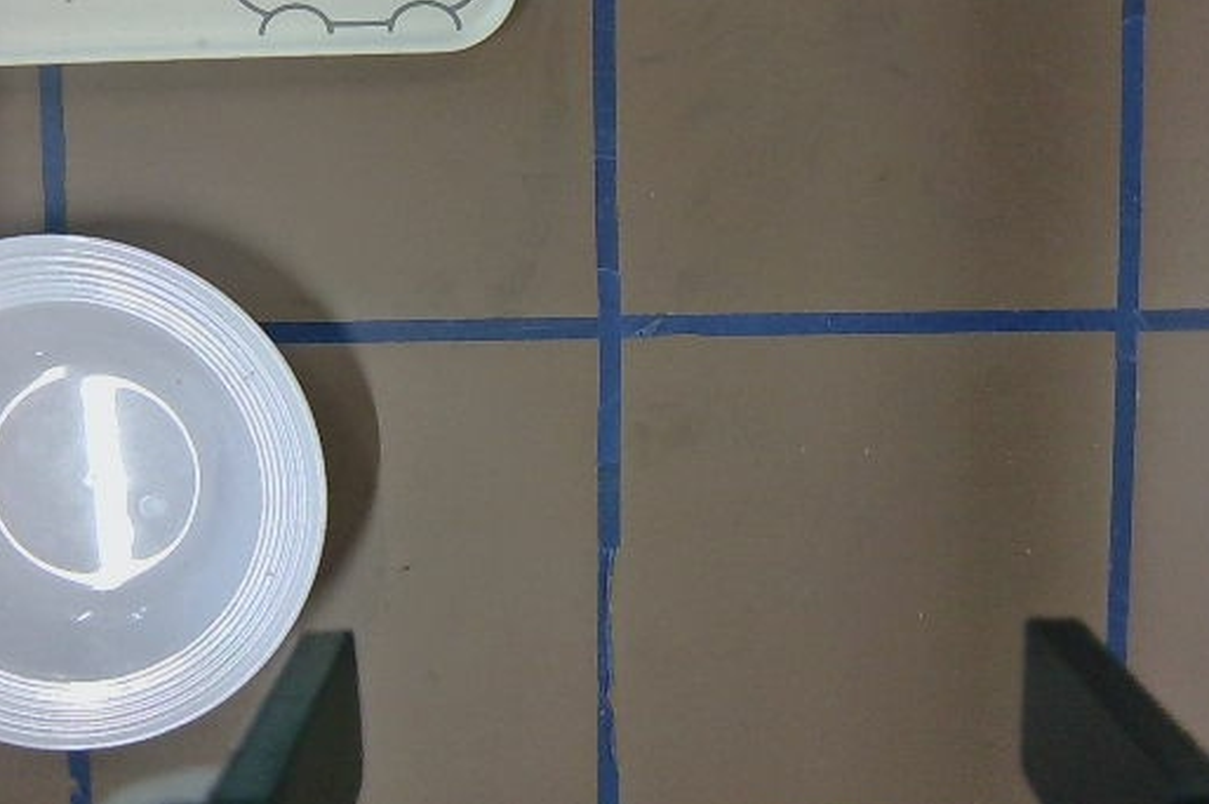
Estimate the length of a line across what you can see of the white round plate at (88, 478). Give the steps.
True size ≈ 22.1 cm
Edges: (84, 238), (84, 746)
Size in pixels = 746 - 238 = 508 px
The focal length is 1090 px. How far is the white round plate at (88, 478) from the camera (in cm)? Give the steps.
Depth = focal length × true size / size in pixels = 1090 × 22.1 / 508 = 47.4 cm
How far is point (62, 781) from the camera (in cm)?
50.5
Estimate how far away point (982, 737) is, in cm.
51.6
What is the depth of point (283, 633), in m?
0.472
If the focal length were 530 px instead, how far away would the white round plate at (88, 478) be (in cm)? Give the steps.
Depth = focal length × true size / size in pixels = 530 × 22.1 / 508 = 23.1 cm
